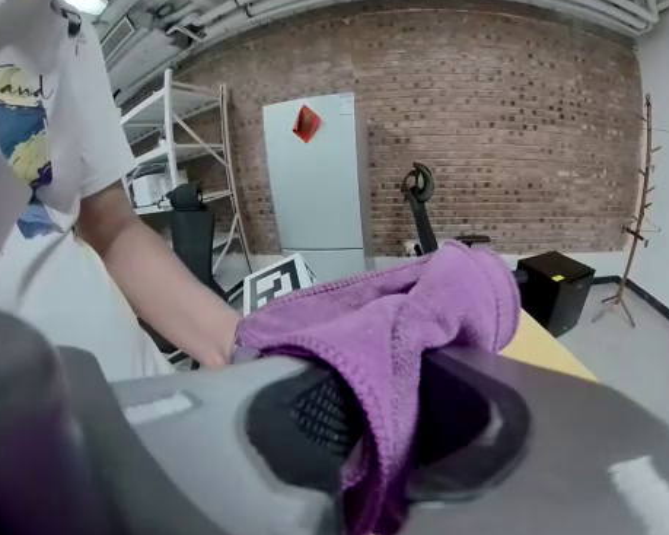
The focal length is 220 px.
Could you tell me how far apart point (349, 274) and point (229, 171) really are? No need to be exact. Say it as you would aloud. One hundred forty-two centimetres
At what distance from the camera does point (290, 152) appear? No need to be exact. Say it as you would aloud. One hundred seven centimetres
which one closer to camera, point (550, 277) or point (525, 140)? Point (550, 277)
How far apart are point (525, 140) and point (550, 277) in real space, point to point? No need to be exact. Say it as you would aloud. One hundred four centimetres
In this picture, how far from the camera is point (427, 50)? No need to be exact. Say it as you would aloud. One hundred one centimetres
What's the camera depth reading for point (349, 274)? No need to be exact. Say it as you would aloud. One hundred thirty-one centimetres
